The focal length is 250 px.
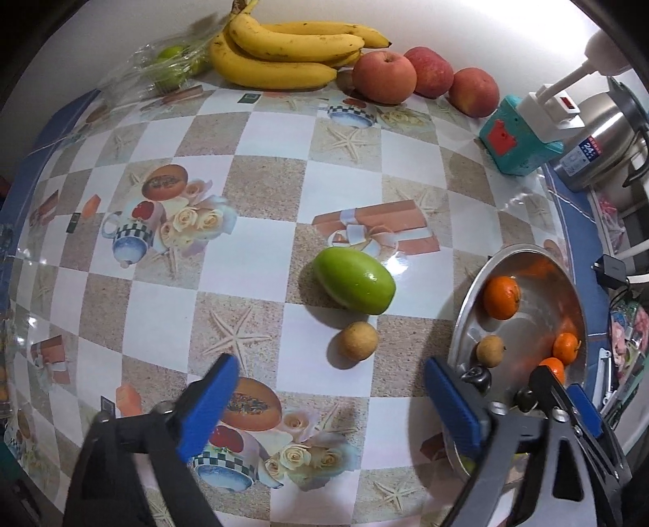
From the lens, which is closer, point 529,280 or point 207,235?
point 207,235

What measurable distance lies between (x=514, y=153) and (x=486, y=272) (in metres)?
0.178

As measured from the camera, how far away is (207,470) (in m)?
0.135

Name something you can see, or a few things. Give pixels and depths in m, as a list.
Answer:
- small brown fruit [358,341]: 0.150 m
- steel bowl [463,324]: 0.150 m
- green fruit [355,281]: 0.149 m

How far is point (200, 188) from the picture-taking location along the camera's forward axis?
0.596ft

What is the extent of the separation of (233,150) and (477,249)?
0.794 ft

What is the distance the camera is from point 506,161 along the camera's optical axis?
21.6cm

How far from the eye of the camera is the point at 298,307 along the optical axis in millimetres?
173

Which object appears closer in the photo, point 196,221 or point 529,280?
point 196,221

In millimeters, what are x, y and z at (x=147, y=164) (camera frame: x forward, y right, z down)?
(179, -183, -122)

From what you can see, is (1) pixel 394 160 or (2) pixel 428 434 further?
(1) pixel 394 160

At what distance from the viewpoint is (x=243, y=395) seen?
15.4 cm

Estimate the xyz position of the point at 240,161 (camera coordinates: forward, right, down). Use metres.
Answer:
(0.189, -0.078, -0.109)

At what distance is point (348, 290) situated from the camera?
15.1 centimetres

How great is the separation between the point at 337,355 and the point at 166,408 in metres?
0.122

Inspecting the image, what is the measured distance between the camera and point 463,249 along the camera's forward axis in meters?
0.198

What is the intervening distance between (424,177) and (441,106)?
16.1 cm

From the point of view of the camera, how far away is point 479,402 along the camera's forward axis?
6.9 cm
